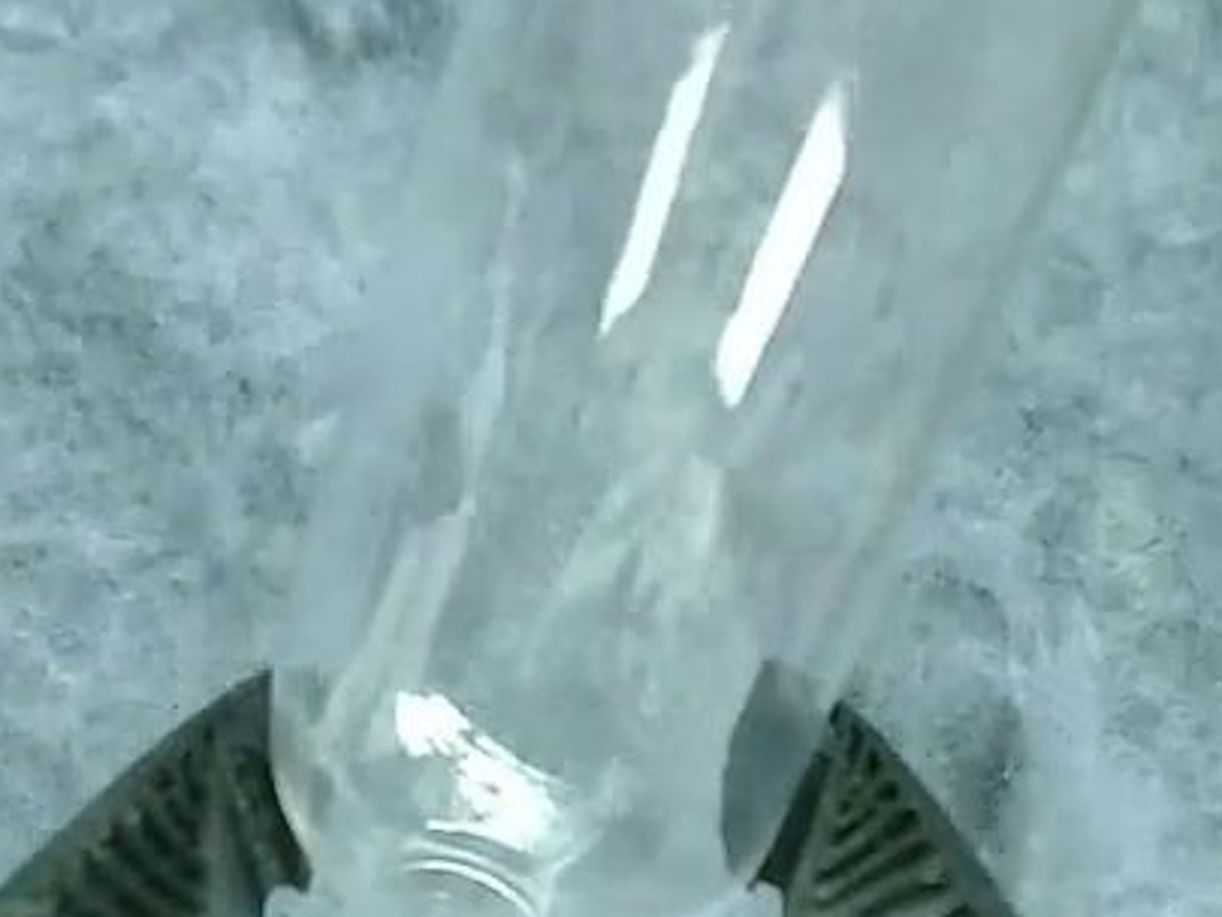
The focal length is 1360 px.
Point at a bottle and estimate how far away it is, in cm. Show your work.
Position in the image: (801, 13)
Opposite edges: (392, 245), (922, 470)
Size in pixels = √((922 - 392)² + (470 - 245)²) = 576 px
Actual size ≈ 7.5 cm
Distance = focal length × actual size / size in pixels = 1360 × 7.5 / 576 = 17.7 cm
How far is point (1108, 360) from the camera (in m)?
0.180
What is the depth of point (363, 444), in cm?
17.3
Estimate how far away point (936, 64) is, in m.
0.172
